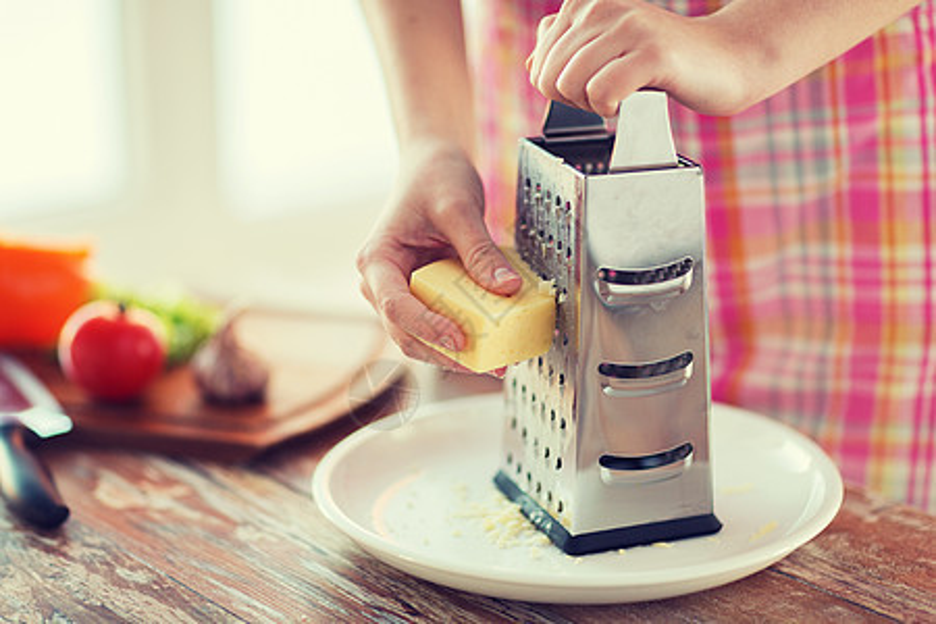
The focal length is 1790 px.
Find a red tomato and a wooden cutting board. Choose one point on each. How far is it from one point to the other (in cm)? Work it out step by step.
Red tomato: pixel (113, 350), depth ≈ 111.5 cm
Wooden cutting board: pixel (244, 431), depth ≈ 108.8 cm
Difference across the image ≈ 9.8 cm
Depth difference = 111.5 - 108.8 = 2.7 cm
Distance = √(difference across the image² + depth difference²) = √(9.8² + 2.7²) = 10.2 cm
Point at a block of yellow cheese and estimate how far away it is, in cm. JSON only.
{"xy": [489, 313], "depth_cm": 88.3}
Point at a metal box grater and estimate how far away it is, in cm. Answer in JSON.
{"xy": [612, 338], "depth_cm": 89.1}
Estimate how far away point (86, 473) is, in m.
1.043
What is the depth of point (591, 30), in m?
0.857
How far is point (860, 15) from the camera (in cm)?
92.1
